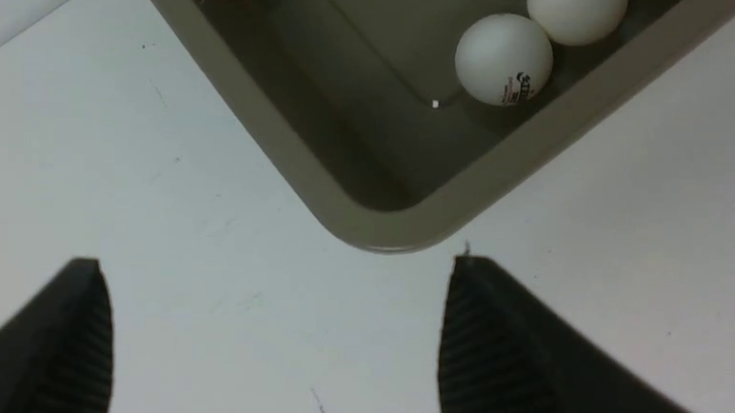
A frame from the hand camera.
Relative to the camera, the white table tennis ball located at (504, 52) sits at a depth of 35.6 cm.
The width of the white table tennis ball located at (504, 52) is 3.9 cm.
